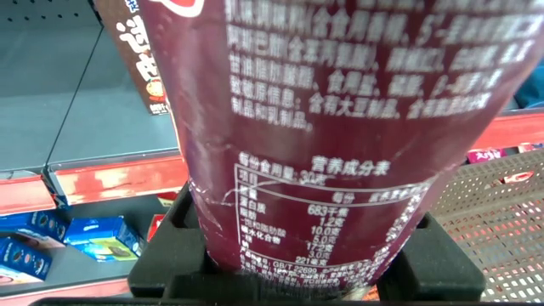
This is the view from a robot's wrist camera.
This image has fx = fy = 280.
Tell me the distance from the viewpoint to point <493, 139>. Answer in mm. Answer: 329mm.
